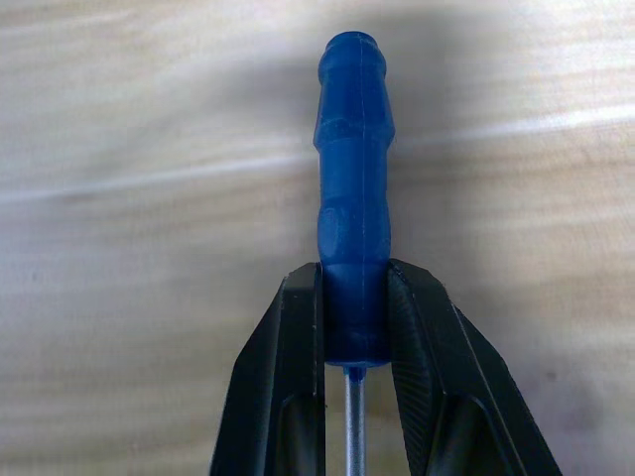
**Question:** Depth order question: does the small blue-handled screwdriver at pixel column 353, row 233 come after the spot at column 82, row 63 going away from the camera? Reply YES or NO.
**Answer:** NO.

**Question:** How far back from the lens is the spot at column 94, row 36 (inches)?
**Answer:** 5.8in.

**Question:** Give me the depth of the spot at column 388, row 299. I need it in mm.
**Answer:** 88mm.

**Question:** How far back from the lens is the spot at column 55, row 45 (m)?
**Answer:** 0.147m.

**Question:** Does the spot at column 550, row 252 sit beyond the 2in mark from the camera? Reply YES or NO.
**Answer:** YES.

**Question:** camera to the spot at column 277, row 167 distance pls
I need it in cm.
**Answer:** 12.2cm.

